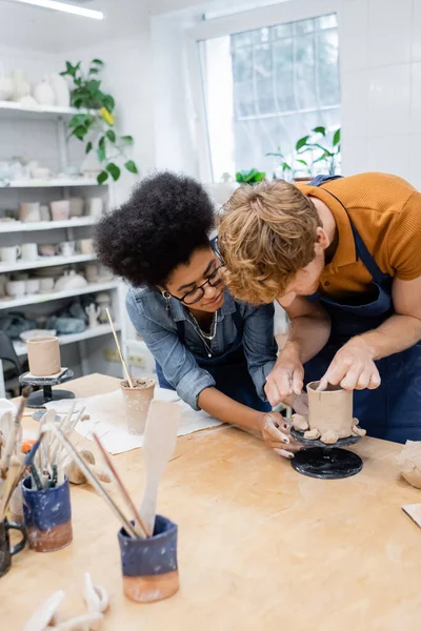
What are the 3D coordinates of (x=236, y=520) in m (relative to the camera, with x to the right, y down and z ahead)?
(0.05, 0.38, 1.18)

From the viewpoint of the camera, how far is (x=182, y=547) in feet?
3.60

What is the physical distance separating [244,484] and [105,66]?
133 inches

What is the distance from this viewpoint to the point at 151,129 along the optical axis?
12.6 ft

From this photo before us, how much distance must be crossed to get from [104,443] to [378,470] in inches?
25.9

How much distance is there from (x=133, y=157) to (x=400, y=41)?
180cm

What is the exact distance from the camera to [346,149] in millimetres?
3020

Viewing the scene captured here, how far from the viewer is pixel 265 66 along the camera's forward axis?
144 inches

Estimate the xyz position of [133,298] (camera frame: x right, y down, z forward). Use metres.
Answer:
(-0.21, -0.05, 1.73)

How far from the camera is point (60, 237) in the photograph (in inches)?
175

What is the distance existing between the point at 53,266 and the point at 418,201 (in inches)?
116

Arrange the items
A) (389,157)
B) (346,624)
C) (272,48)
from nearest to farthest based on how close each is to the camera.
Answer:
(346,624) < (389,157) < (272,48)

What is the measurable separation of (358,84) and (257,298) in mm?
2051

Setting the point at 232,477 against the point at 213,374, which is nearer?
the point at 232,477

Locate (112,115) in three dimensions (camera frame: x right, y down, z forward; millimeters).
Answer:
(-608, -1240, 3912)

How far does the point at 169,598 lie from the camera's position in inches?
37.5

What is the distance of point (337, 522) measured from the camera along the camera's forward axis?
1.15 m

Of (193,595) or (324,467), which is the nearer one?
(193,595)

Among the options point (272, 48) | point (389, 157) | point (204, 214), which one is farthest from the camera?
point (272, 48)

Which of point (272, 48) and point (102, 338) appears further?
point (102, 338)

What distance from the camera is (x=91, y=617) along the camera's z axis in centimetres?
88

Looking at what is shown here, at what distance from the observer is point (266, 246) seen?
117 centimetres

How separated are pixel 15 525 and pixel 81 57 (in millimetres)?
3700
